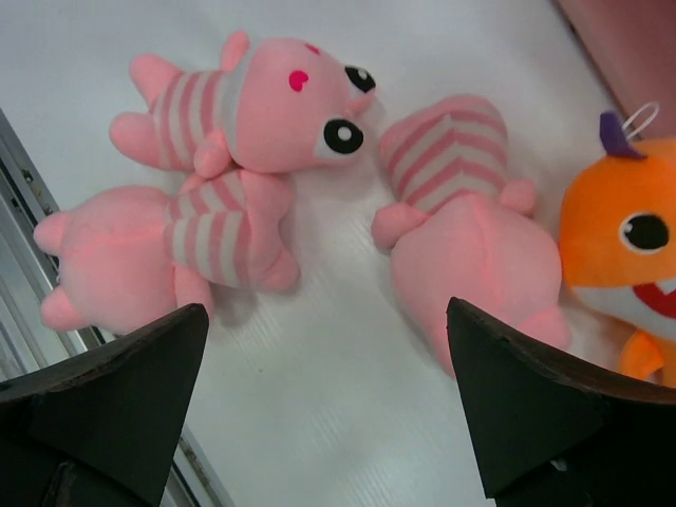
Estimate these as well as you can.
**Question:** Estimate depth: the orange monster at (622, 243). Report lengths in inches.
**Answer:** 9.5 in

**Question:** distance from the orange monster at (622, 243) to the point at (62, 231), in inches?
**Answer:** 15.0 in

**Question:** How much deeper does the point at (501, 287) sit in the image than the point at (160, 443), in inches?
**Answer:** 5.7 in

**Question:** Estimate the extra distance from the camera to the point at (23, 243) compared with the point at (97, 365). Report lengths in inches.
**Answer:** 12.2 in

**Question:** What's the camera's distance to the point at (62, 231), in inches?
**Answer:** 12.3 in

**Question:** Using depth, how far is the point at (160, 443) from the point at (501, 287), in inches?
**Answer:** 8.2 in

